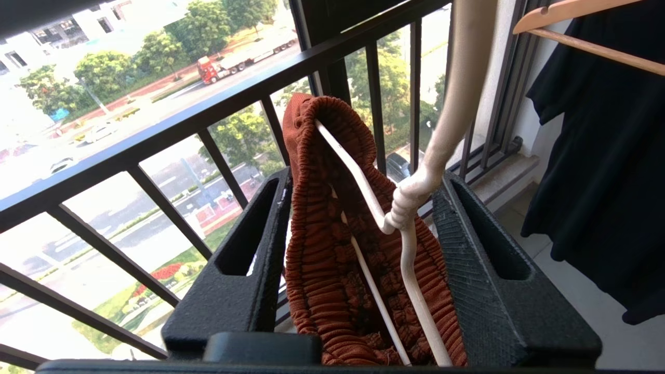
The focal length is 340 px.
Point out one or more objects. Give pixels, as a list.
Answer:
- thin cream wire hanger (410, 250)

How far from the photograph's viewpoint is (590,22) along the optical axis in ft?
1.766
